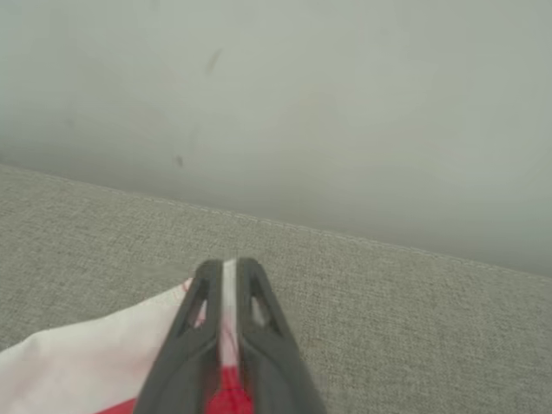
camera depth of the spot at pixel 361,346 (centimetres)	13.9
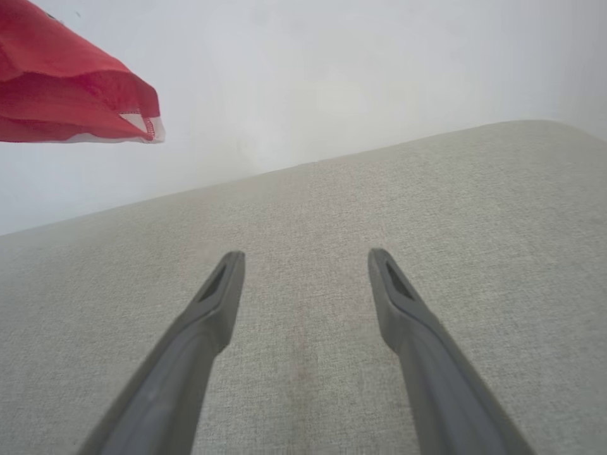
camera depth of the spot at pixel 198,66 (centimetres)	50.7
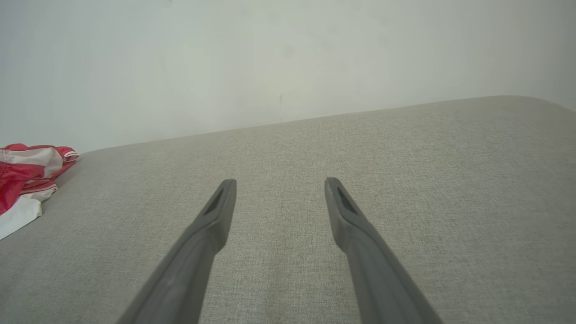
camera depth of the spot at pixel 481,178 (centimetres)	20.8
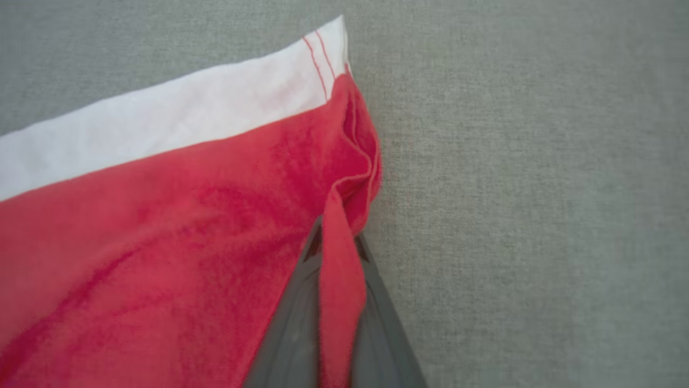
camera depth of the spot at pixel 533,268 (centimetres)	8.9
